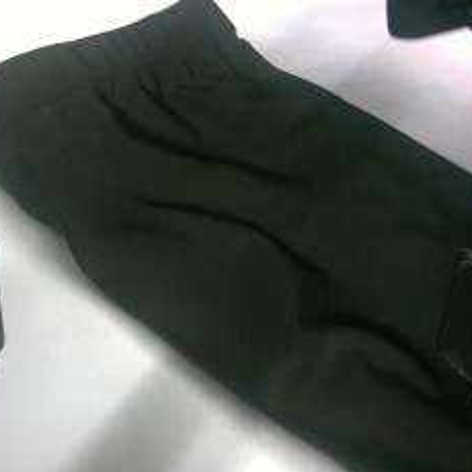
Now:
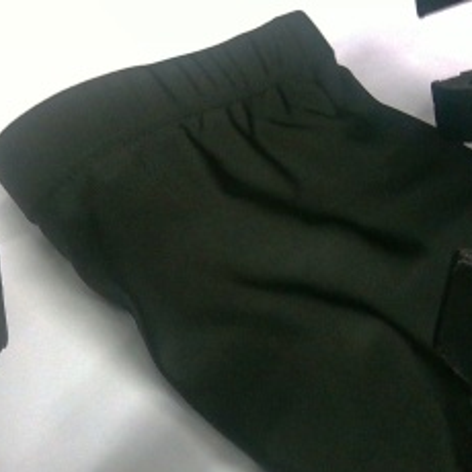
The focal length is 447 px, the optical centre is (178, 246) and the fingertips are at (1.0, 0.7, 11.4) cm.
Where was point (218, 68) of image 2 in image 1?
[129, 43]
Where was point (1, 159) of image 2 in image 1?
out of view
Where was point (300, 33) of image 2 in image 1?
[203, 14]
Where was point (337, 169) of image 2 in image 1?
[233, 122]
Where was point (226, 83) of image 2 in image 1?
[135, 54]
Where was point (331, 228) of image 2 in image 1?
[224, 167]
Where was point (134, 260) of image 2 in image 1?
[60, 190]
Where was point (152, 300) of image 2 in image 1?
[76, 221]
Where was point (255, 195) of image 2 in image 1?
[160, 142]
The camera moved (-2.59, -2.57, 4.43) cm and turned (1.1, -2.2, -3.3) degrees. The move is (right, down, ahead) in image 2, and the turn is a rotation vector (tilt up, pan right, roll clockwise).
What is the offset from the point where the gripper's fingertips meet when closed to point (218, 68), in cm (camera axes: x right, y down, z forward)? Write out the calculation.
Match in image 1: (129, 43)
Lens distortion: small
Without the rotation = (129, 43) rotated by (-1.1, 2.2, 3.3) degrees = (158, 52)
Parallax in x = 158 - 218 = -60 px
Pixels from centre = 158 - 178 = -20 px
Depth = (focal length * move right - pixels from centre * move ahead) / parallax = (447 * (-2.59) - (-20) * 4.43) / (-60) = (-1157.73 - (-88.6)) / (-60) = -1069.13 / (-60) = 17.8 cm
Right of the camera = (x - centre x) * depth / focal length = (218 - 178) * 17.8 / 447 = 1.6 cm
Down from the camera = (y - centre y) * depth / focal length = (68 - 246) * 17.8 / 447 = -7.1 cm
Offset = (right, down, depth) - fingertips = (1.6, -7.1, 17.8) - (1.0, 0.7, 11.4) = (0.6, -7.8, 6.4) cm
Between the fingers? no
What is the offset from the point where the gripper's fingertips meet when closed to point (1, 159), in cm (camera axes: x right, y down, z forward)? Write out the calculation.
Match in image 1: out of view, so can't triangulate
Depth by eye: about 13.8 cm
Right of the camera = (x - centre x) * depth / focal length = (1 - 178) * 13.8 / 447 = -5.5 cm
Down from the camera = (y - centre y) * depth / focal length = (159 - 246) * 13.8 / 447 = -2.7 cm
Offset = (right, down, depth) - fingertips = (-5.5, -2.7, 13.8) - (1.0, 0.7, 11.4) = (-6.5, -3.4, 2.4) cm
Between the fingers? no
